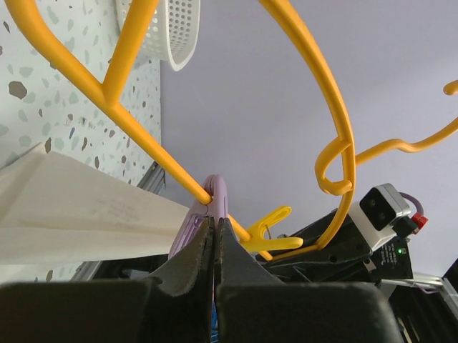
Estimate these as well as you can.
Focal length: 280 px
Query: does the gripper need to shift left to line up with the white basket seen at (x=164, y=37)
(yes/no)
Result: Yes
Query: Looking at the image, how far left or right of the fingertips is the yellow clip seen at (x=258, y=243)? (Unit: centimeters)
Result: That's 2.8 centimeters right.
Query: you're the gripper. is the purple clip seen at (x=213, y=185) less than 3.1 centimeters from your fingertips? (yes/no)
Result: Yes
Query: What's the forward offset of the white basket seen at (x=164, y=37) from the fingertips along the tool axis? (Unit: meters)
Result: Roughly 0.337 meters ahead of the tips.
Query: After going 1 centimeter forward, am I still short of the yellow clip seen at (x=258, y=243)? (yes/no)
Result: Yes
